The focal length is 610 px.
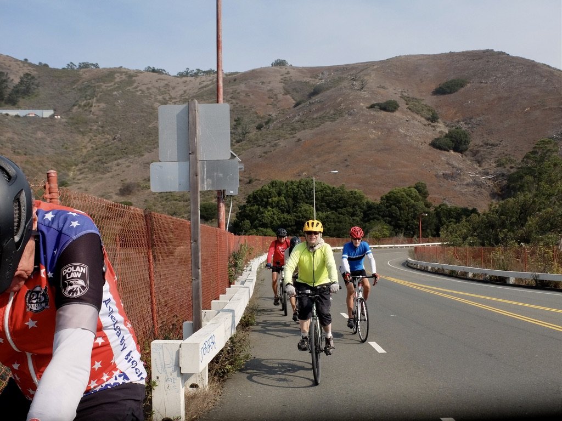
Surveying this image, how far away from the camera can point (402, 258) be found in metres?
55.3

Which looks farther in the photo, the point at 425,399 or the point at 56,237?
the point at 425,399

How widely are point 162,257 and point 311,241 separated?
2.16 m

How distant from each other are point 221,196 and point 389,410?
8038 millimetres

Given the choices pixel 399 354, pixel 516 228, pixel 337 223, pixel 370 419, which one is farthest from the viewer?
pixel 337 223

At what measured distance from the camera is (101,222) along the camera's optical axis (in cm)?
517

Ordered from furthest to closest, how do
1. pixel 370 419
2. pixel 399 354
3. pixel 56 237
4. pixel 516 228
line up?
1. pixel 516 228
2. pixel 399 354
3. pixel 370 419
4. pixel 56 237

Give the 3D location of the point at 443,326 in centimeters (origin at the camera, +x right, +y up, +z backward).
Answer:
(315, -227, -1193)

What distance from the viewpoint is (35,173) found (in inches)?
1923

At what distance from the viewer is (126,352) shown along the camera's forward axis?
2.38m

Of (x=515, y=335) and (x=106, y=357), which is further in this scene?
(x=515, y=335)

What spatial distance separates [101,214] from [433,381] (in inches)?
181

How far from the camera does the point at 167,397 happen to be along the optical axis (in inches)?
217

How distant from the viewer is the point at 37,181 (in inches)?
181

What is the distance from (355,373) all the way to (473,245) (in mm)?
31246

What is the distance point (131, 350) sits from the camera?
2.43m

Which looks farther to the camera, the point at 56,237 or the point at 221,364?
the point at 221,364

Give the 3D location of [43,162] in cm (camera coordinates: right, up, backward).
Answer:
(-2347, 475, -6072)

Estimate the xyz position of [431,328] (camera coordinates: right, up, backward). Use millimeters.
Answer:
(2885, -2263, -11805)

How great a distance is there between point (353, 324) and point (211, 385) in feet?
13.7

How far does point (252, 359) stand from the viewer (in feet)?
29.7

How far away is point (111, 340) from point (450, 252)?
117ft

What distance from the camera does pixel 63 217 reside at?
2.14 metres
